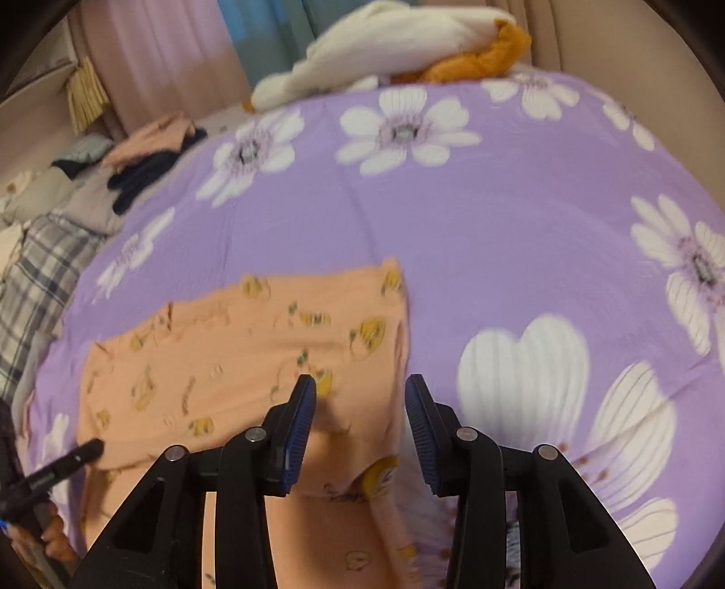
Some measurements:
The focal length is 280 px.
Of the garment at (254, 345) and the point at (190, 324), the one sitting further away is the point at (190, 324).
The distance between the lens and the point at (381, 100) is 40 cm.
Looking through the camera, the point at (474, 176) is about 27 cm away.
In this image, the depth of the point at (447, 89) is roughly 38 cm.
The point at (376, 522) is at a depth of 10 cm.
